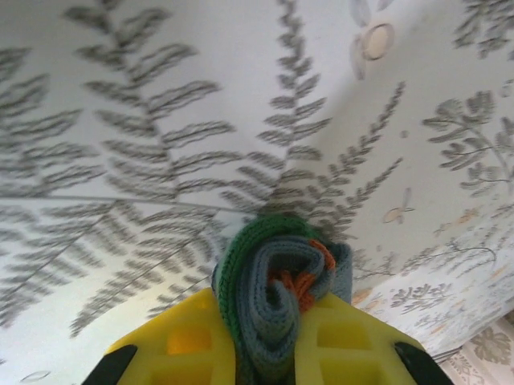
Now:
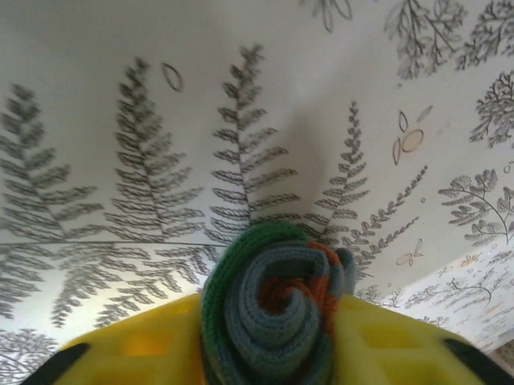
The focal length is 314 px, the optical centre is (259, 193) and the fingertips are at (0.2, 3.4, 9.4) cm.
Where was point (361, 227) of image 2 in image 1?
[329, 172]
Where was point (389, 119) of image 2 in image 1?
[341, 4]
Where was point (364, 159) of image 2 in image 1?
[315, 68]
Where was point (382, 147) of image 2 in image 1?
[338, 51]
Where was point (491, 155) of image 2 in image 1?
[485, 69]
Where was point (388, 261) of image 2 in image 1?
[372, 217]
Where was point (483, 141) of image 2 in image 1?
[472, 47]
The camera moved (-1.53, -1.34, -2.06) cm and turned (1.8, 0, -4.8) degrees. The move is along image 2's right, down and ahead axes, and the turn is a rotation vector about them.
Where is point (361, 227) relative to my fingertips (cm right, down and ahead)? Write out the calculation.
Match in image 1: (329, 172)
Lens distortion: small
With the camera's turn undone = (329, 172) rotated by (-1.8, 0, 4.8) degrees = (330, 188)
Parallax in y = 188 - 227 = -39 px
Pixels from centre = 188 - 193 = -5 px
Depth = (focal length × move down - pixels from centre × move ahead) / parallax = (314 × (-1.34) - (-5) × (-2.06)) / (-39) = (-420.76 - 10.3) / (-39) = -431.06 / (-39) = 11.1 cm
Right of the camera = (x - centre x) × depth / focal length = (361 - 259) × 11.1 / 314 = 3.6 cm
Down from the camera = (y - centre y) × depth / focal length = (227 - 193) × 11.1 / 314 = 1.2 cm
Offset = (right, down, depth) - fingertips = (3.6, 1.2, 11.1) - (0.2, 3.4, 9.4) = (3.4, -2.2, 1.7) cm
Would the fingertips close on that exact spot? no
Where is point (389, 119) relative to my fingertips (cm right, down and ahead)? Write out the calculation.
Match in image 1: (341, 4)
Lens distortion: small
With the camera's turn undone = (341, 4) rotated by (-1.8, 0, 4.8) degrees = (354, 25)
Parallax in y = 25 - 119 = -94 px
Pixels from centre = 25 - 193 = -168 px
Depth = (focal length × move down - pixels from centre × move ahead) / parallax = (314 × (-1.34) - (-168) × (-2.06)) / (-94) = (-420.76 - 346.08) / (-94) = -766.84 / (-94) = 8.2 cm
Right of the camera = (x - centre x) × depth / focal length = (389 - 259) × 8.2 / 314 = 3.4 cm
Down from the camera = (y - centre y) × depth / focal length = (119 - 193) × 8.2 / 314 = -1.9 cm
Offset = (right, down, depth) - fingertips = (3.4, -1.9, 8.2) - (0.2, 3.4, 9.4) = (3.2, -5.3, -1.2) cm
Would the fingertips close on that exact spot? no
